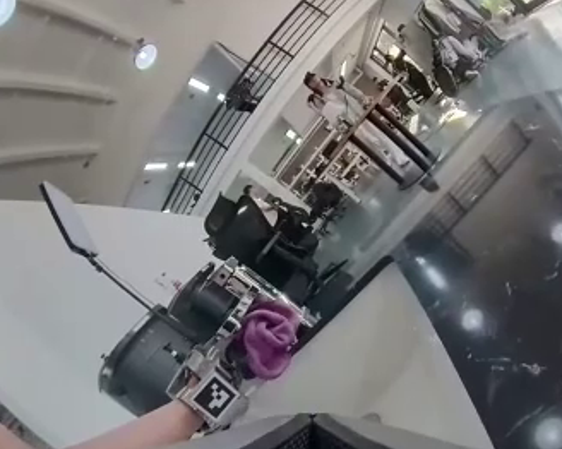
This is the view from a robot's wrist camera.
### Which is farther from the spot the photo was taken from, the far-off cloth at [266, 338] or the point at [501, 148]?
The far-off cloth at [266, 338].

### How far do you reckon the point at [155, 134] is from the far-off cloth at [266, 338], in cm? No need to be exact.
635 cm.

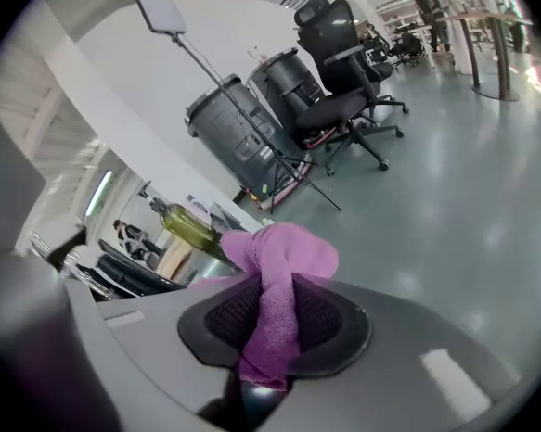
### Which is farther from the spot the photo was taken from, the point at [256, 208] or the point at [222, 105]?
The point at [256, 208].

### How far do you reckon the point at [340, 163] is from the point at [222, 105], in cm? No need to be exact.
99 cm.

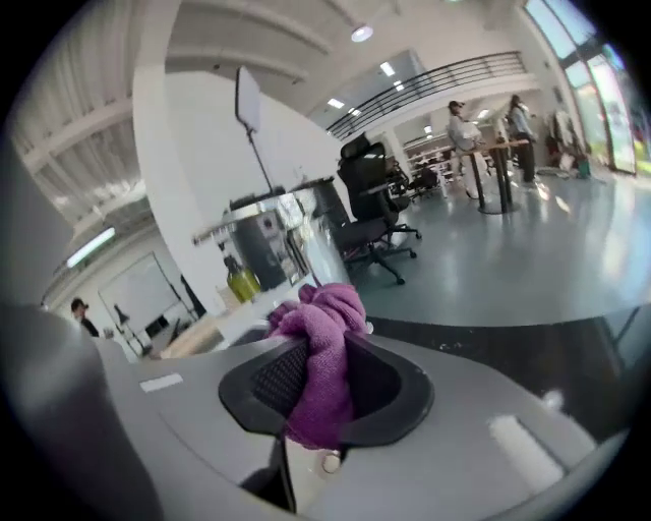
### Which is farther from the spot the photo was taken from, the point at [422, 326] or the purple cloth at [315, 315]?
The point at [422, 326].

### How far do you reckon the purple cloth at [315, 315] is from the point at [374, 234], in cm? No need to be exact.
98 cm.

